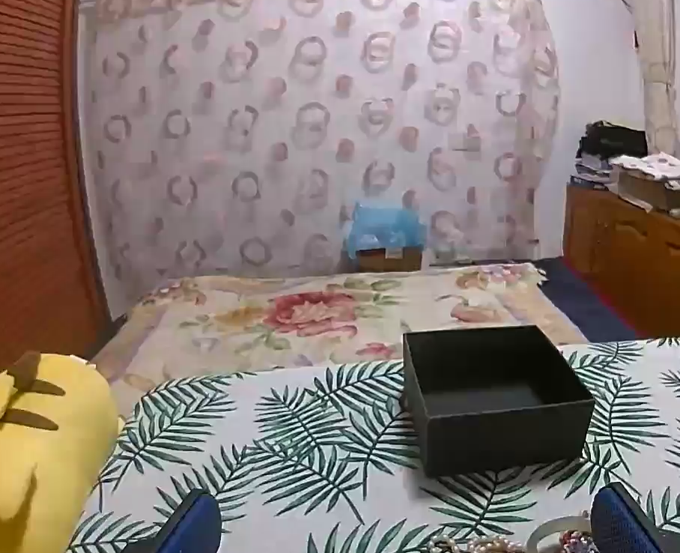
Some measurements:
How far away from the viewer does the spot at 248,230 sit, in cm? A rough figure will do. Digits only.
223
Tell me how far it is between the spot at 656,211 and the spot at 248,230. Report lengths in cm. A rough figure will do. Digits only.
183
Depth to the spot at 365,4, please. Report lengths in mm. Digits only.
1933
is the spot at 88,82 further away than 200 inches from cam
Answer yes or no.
No
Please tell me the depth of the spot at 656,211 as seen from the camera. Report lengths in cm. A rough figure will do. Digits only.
153
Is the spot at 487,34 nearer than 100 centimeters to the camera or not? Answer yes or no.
No
